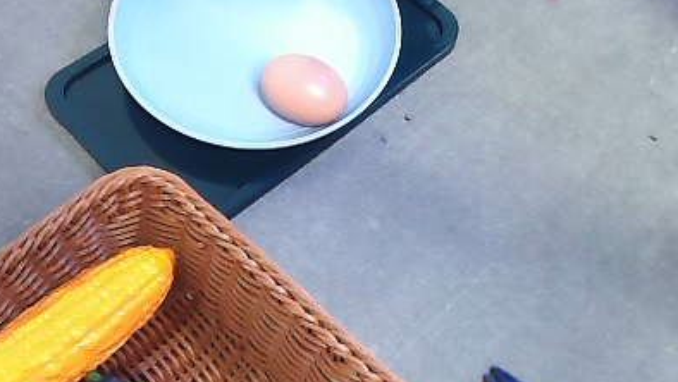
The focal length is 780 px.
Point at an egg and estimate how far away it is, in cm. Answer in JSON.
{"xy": [302, 88], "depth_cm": 51.3}
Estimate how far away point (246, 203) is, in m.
0.51
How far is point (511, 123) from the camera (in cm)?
54.9
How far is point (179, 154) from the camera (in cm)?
52.5
